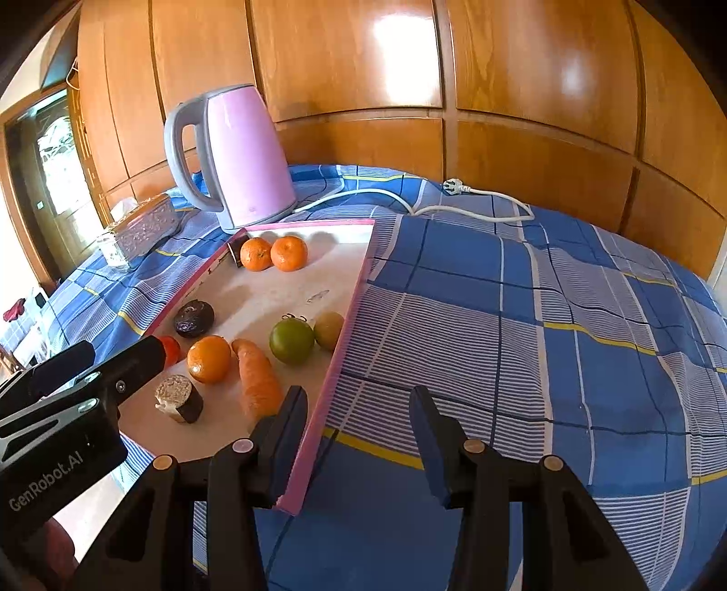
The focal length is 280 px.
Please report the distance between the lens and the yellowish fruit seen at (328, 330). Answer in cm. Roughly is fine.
20

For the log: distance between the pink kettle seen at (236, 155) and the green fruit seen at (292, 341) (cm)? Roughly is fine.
32

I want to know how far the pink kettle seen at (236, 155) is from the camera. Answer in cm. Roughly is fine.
33

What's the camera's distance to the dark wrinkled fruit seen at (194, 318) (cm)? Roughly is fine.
23

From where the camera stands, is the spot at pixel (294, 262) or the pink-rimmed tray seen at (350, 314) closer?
pink-rimmed tray seen at (350, 314)

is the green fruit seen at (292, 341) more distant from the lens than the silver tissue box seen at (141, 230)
no

